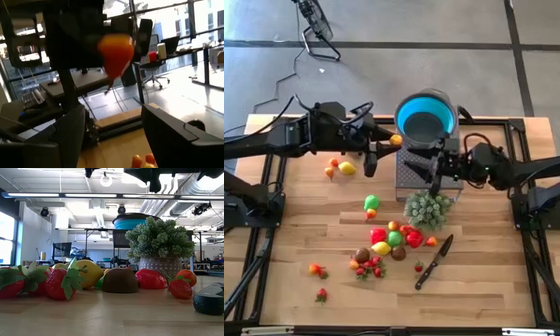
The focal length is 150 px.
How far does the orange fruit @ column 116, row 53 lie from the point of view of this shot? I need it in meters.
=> approximately 0.11 metres
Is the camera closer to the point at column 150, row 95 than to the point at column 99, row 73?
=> no
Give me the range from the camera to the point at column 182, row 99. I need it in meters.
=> approximately 2.71 metres
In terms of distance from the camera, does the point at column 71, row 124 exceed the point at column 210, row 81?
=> no
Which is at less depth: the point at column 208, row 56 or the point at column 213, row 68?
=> the point at column 208, row 56
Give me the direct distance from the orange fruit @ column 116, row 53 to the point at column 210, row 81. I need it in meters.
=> approximately 3.63 metres
